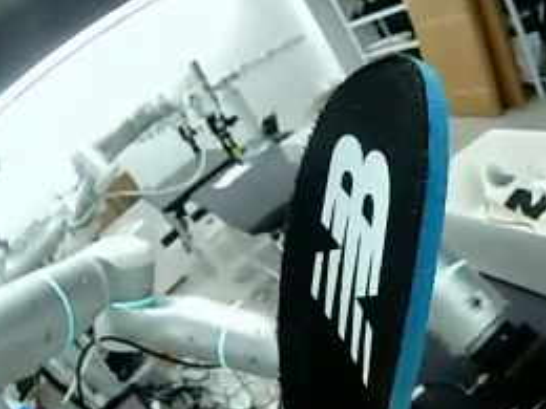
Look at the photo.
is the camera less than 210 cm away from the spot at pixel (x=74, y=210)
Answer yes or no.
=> Yes
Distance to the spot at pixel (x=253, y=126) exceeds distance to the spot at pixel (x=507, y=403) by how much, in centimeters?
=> 349
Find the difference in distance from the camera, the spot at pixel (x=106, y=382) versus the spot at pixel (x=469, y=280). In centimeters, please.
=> 146
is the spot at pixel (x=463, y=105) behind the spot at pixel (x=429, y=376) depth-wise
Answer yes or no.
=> Yes
